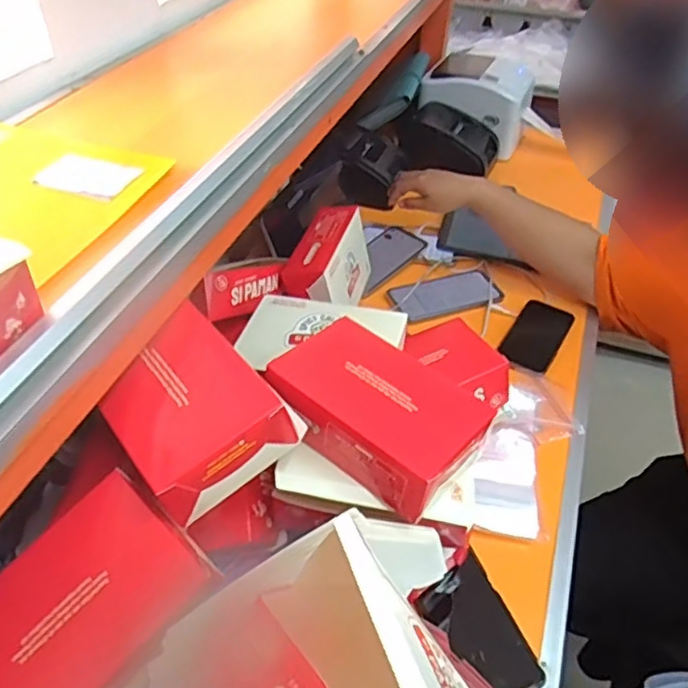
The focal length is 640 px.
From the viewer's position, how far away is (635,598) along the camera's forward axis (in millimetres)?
1116

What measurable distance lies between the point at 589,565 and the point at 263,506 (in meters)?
0.794

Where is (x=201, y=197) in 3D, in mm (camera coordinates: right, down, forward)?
(-129, -131, 573)

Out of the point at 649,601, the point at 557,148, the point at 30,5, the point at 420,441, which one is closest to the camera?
the point at 420,441

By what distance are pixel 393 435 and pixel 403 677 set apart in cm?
24.5

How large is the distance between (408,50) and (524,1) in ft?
2.513

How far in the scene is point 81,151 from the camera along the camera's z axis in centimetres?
61.7

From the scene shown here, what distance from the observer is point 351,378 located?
1.837 feet

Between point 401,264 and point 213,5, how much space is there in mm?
512

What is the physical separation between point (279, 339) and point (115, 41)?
47.2cm

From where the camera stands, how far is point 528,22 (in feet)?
5.976

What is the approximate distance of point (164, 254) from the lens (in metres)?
0.524

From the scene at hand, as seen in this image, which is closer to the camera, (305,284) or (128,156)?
(128,156)

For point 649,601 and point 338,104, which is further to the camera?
point 649,601

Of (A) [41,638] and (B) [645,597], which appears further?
(B) [645,597]

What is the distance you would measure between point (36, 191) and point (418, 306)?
0.546 metres

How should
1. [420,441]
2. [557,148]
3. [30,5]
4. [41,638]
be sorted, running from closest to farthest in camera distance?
1. [41,638]
2. [420,441]
3. [30,5]
4. [557,148]

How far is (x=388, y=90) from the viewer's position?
1223 millimetres

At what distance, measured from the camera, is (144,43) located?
0.892 metres

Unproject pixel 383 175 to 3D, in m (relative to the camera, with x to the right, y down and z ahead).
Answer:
(0.070, -0.296, 1.119)

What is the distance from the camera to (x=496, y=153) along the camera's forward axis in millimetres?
1274

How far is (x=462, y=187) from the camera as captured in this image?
0.931 m

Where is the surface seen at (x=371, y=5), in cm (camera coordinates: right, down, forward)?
(6.2, -76.0, 143.2)
